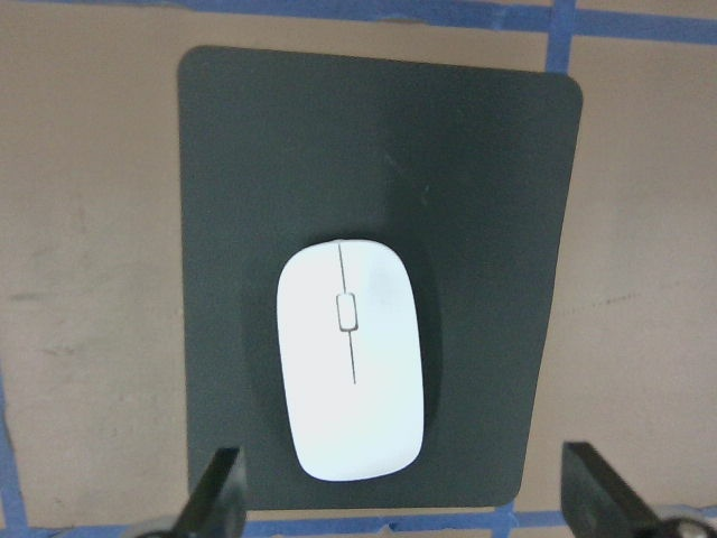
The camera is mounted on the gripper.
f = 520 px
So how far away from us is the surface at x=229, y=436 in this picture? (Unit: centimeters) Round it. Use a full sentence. Looking through the camera, the surface at x=229, y=436 is about 26 cm away.
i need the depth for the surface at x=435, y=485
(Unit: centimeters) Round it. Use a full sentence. Along the camera's viewing axis, the surface at x=435, y=485 is 28 cm out.
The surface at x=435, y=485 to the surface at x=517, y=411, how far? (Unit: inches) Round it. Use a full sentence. The segment joining the surface at x=435, y=485 and the surface at x=517, y=411 has a length of 2 in.
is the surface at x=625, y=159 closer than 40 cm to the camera Yes
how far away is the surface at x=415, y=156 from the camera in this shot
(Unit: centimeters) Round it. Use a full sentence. The surface at x=415, y=156 has a depth from the camera of 23 cm.
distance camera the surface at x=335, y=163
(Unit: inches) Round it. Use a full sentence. Seen from the camera, the surface at x=335, y=163 lies at a depth of 9 in.
